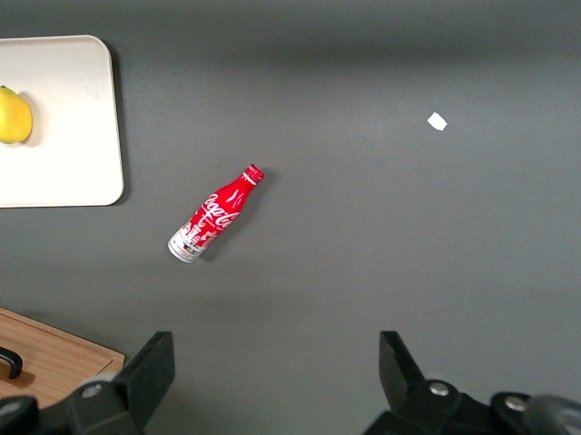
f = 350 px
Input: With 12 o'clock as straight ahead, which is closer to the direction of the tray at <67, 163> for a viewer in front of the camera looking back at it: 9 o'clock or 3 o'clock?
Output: 3 o'clock.
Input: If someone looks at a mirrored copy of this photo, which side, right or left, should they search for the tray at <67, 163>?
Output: Right.
